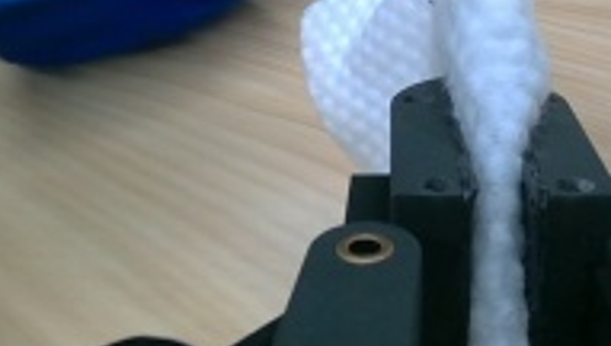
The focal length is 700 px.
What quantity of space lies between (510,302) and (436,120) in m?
0.026

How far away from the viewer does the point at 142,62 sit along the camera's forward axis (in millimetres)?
282

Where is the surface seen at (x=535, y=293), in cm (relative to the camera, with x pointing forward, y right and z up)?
(7.9, 2.7, -1.4)

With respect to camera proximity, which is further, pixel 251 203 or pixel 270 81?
pixel 270 81

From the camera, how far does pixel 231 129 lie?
0.244 m

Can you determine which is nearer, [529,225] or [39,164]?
[529,225]

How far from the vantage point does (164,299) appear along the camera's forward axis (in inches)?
8.30

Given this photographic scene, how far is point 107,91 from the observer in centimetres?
27.7

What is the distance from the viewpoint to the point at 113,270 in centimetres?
22.3

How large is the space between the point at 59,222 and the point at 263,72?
8.4 centimetres

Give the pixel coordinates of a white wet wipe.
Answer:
[462, 49]

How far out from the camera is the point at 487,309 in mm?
83

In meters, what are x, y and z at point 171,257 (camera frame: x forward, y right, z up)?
(0.220, -0.039, -0.024)

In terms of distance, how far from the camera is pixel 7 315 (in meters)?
0.225

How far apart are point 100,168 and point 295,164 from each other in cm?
7.1

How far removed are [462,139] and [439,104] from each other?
0.013m

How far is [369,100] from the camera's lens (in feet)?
0.510

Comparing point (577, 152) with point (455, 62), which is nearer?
point (577, 152)
